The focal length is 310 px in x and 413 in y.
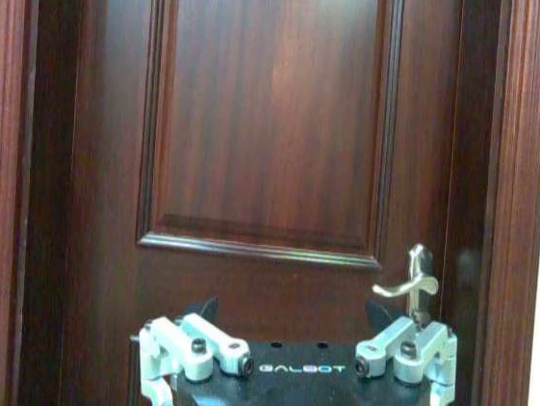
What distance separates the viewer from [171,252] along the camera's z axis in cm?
54.2

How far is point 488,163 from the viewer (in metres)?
0.471

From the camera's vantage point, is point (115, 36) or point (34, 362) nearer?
point (34, 362)

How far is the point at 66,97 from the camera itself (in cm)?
50.3

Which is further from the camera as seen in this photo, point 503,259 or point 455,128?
point 455,128

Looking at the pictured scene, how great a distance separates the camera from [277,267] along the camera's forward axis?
0.550 meters

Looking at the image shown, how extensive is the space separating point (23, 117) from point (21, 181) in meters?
0.067

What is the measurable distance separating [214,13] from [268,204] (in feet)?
0.875

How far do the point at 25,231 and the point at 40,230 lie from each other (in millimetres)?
27

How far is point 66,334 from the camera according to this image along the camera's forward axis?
1.753 ft

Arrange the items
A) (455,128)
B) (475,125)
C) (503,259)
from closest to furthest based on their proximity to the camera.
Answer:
(503,259), (475,125), (455,128)

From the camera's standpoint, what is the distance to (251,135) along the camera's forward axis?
1.793 ft

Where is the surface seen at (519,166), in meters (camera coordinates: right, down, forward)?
(0.374, -0.041, 0.452)

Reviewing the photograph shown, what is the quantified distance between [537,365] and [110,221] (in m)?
0.718

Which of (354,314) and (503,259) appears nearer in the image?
(503,259)

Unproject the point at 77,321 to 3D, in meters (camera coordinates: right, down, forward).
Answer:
(-0.330, 0.152, 0.535)

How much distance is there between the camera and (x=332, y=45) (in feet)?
1.807

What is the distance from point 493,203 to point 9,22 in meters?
0.720

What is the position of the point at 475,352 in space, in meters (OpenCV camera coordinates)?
(0.319, 0.174, 0.471)

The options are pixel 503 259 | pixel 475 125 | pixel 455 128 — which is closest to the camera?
pixel 503 259

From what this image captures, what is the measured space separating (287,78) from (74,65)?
0.356 meters

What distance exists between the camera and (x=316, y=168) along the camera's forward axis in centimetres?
55.2

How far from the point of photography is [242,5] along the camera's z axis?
1.781 feet
